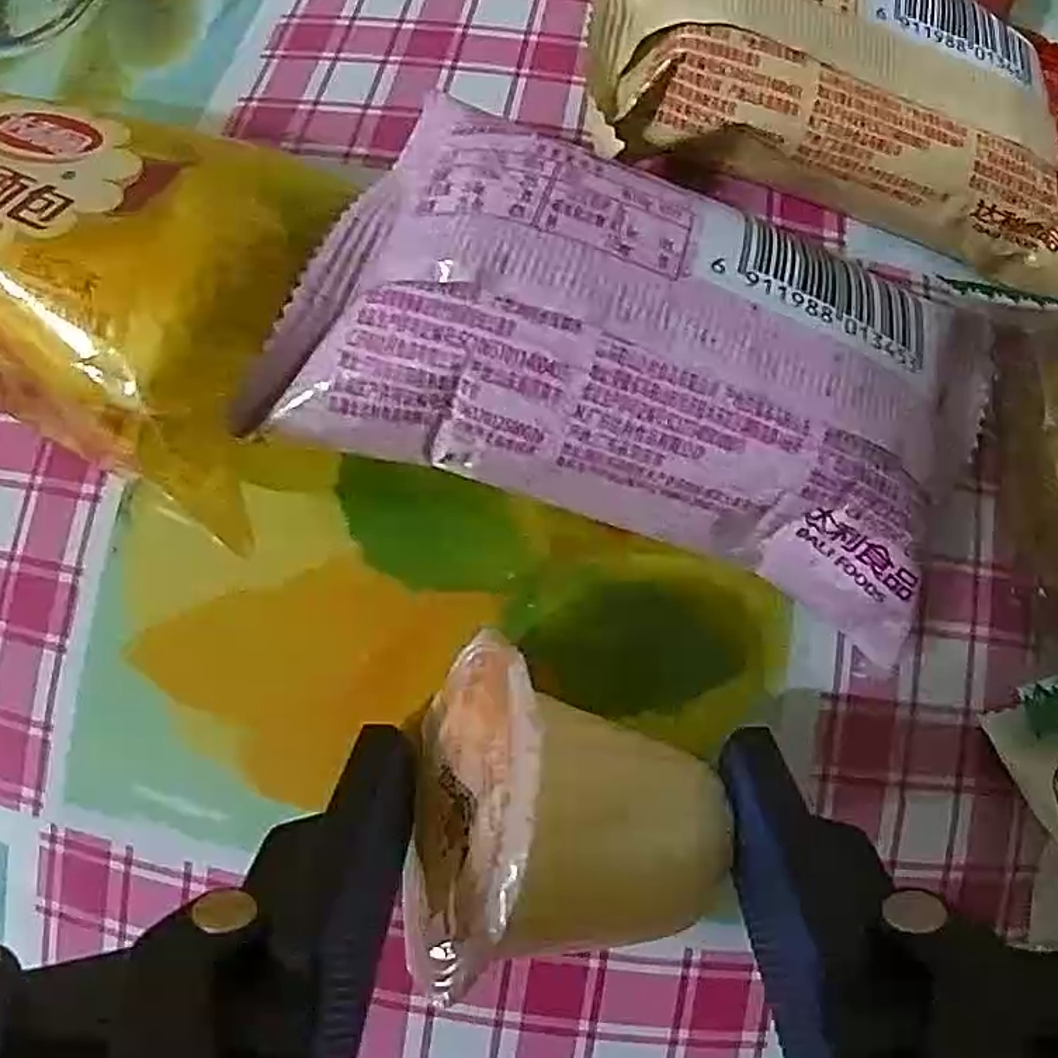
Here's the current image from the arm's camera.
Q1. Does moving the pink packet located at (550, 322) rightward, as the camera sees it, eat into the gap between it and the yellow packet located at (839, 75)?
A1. yes

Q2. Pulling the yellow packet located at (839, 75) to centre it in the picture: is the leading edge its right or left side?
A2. left

